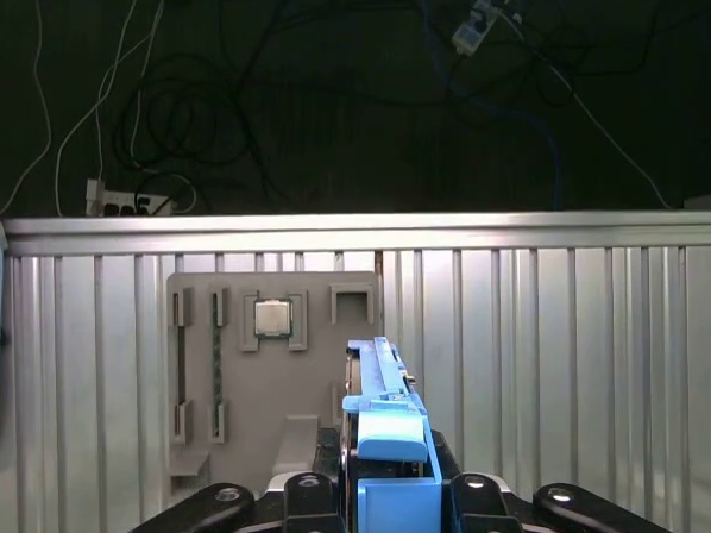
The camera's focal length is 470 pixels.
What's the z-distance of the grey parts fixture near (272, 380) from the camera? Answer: 45.7 centimetres
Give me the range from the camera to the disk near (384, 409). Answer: 13.9 centimetres
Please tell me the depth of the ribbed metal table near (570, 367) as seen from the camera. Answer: 47.9 centimetres
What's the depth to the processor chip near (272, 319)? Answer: 44.7 centimetres
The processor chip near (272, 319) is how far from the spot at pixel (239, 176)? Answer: 92.4 centimetres
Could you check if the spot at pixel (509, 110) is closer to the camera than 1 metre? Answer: no
